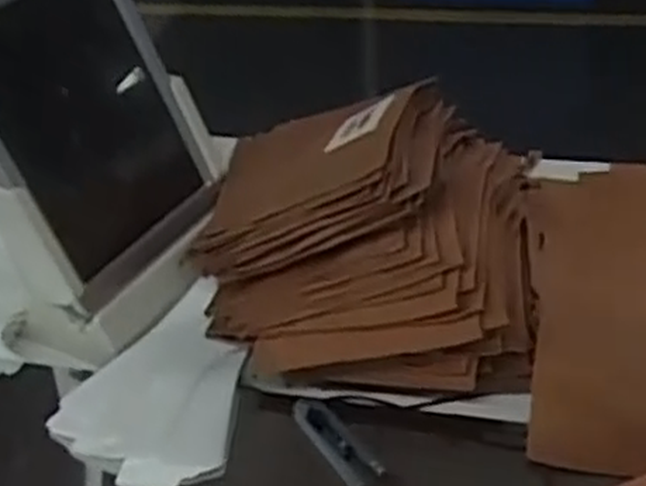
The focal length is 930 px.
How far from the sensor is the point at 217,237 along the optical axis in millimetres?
595

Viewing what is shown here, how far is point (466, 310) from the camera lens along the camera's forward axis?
521mm

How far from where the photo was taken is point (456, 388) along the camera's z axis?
54.5 centimetres

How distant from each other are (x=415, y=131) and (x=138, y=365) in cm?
23.3

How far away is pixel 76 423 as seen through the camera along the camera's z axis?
21.21 inches

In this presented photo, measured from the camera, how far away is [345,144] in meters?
0.606

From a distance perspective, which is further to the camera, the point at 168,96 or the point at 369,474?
the point at 168,96

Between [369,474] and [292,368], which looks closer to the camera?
[369,474]

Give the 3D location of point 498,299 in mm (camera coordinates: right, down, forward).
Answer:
(103, 33, 540)

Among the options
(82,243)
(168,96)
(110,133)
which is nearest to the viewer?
(168,96)

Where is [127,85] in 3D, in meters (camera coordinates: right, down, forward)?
(-0.137, -0.110, 0.660)

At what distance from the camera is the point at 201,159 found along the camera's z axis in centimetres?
65.1

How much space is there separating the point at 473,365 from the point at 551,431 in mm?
59

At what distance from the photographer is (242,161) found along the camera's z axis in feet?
2.148

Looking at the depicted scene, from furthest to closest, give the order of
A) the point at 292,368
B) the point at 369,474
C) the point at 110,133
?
the point at 110,133 → the point at 292,368 → the point at 369,474

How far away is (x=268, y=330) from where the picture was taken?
55.6cm

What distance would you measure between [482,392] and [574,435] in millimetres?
71

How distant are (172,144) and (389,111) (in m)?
0.177

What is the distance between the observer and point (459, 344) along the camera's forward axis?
524mm

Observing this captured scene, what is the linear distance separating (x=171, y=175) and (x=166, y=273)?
8.7cm

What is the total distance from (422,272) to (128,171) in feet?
0.979

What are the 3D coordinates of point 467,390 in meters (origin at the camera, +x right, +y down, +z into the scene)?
(0.086, 0.088, 0.548)
